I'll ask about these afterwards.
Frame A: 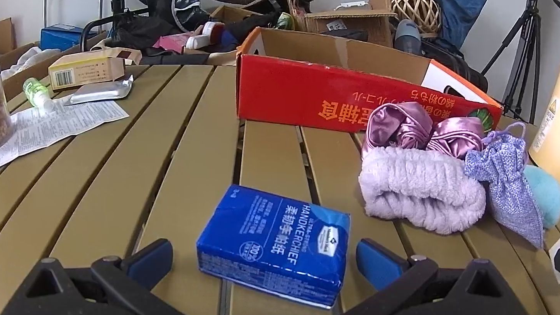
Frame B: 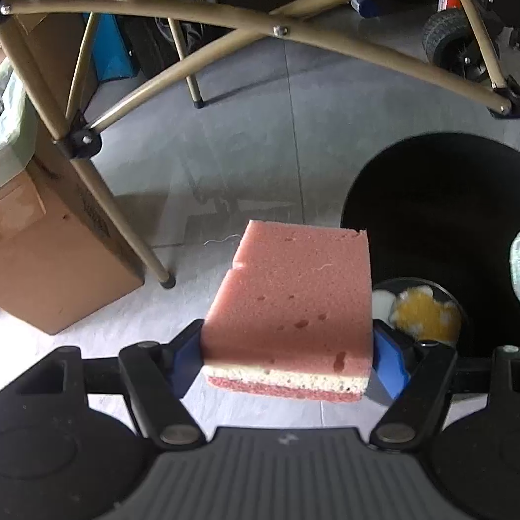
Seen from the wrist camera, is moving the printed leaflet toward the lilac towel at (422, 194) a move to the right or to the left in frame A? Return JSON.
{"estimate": "right"}
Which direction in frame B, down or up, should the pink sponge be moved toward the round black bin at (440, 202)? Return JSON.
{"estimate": "up"}
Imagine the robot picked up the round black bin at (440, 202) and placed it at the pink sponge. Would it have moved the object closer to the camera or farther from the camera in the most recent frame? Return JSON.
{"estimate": "closer"}
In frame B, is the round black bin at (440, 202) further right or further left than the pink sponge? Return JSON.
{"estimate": "right"}
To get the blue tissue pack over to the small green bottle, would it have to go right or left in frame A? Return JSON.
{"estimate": "left"}
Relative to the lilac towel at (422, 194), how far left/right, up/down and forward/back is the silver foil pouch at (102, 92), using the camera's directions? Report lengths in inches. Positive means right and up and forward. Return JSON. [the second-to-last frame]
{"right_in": -12.9, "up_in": 4.8, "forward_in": 6.1}
